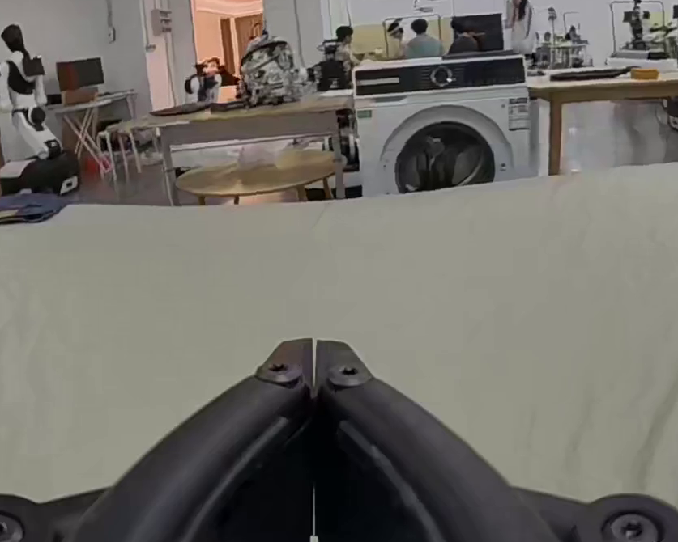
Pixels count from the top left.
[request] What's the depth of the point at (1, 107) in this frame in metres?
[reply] 3.02
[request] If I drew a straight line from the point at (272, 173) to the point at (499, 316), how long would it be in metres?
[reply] 1.53
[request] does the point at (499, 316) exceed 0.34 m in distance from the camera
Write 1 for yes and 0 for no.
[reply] 1
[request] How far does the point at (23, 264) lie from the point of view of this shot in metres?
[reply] 0.80
